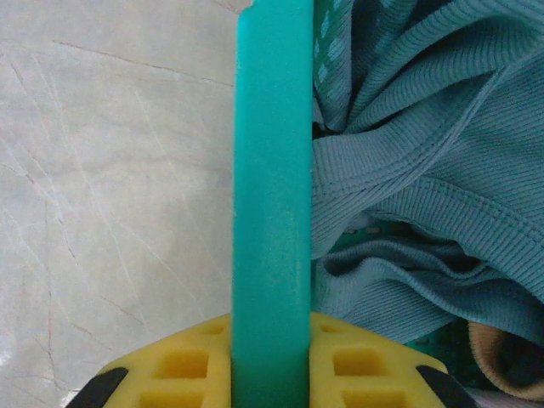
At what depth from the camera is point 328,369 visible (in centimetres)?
6.2

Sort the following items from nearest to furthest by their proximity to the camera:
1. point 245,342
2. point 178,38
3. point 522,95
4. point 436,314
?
point 245,342
point 522,95
point 436,314
point 178,38

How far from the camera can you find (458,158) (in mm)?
115

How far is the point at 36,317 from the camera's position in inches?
5.96

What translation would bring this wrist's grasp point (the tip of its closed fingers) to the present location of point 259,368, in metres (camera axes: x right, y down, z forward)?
(-0.002, -0.003, -0.028)

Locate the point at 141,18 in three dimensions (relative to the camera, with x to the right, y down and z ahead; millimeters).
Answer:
(-63, -93, 165)

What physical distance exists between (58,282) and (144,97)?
97 millimetres

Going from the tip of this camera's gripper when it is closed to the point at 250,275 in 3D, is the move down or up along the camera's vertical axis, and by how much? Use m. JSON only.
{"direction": "up", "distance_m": 0.021}

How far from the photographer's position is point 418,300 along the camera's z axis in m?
0.145

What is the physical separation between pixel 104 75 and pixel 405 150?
142 millimetres

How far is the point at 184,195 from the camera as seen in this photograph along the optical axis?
0.167m

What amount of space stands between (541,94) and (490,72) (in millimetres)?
18

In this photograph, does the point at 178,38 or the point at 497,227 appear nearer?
the point at 497,227

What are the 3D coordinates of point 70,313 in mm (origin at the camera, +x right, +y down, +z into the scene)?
(-92, 50, 154)

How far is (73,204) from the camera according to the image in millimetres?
156

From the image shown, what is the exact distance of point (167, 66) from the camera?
6.58 inches

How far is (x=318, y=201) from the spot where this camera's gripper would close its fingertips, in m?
0.042

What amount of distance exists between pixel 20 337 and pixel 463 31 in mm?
208

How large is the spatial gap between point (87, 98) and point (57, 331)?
0.362 feet

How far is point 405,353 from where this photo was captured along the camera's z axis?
6.7cm

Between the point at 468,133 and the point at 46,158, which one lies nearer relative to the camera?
the point at 468,133

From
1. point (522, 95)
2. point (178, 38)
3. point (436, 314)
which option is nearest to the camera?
point (522, 95)

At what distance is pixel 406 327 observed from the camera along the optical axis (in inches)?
5.69

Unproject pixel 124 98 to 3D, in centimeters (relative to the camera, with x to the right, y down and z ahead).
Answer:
(-7.0, -5.2, 16.2)

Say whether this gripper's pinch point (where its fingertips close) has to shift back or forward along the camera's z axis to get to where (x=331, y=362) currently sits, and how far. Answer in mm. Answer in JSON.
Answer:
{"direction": "back", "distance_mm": 27}

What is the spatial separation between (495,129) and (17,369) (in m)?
0.215

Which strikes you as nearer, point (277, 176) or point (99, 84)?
point (277, 176)
